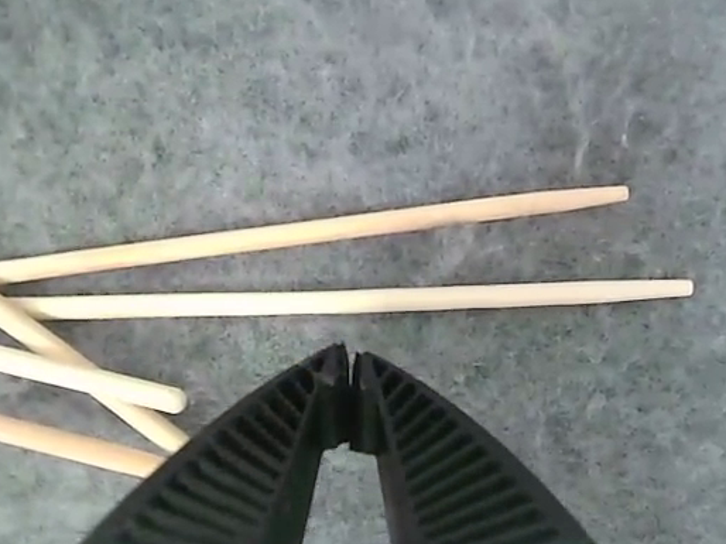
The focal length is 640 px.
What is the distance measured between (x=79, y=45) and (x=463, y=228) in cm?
10.3

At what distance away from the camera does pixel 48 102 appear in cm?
15.9

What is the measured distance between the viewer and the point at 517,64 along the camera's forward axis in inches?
6.14

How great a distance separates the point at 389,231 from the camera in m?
0.155

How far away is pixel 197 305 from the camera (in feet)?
0.508

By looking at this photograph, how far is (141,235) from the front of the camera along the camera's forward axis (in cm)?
15.8

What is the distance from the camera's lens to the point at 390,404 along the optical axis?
11.3cm

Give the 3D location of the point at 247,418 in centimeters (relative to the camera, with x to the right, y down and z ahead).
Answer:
(-1.9, 2.4, 10.7)

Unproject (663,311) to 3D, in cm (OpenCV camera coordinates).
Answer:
(7.4, 1.0, 15.4)

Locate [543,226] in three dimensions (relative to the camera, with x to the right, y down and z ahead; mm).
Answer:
(44, -11, 155)

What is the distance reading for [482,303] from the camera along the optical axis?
152mm

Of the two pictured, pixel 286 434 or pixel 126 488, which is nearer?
pixel 286 434

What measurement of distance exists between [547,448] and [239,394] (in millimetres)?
76

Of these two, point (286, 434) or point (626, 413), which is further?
point (626, 413)

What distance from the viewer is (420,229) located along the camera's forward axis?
156 millimetres

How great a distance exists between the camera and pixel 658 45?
0.155 metres

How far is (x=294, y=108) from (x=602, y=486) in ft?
0.393

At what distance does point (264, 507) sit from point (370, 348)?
71 mm

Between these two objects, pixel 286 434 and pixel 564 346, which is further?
pixel 564 346

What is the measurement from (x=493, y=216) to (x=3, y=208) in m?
0.118

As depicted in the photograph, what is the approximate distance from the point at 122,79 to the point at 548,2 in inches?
4.19
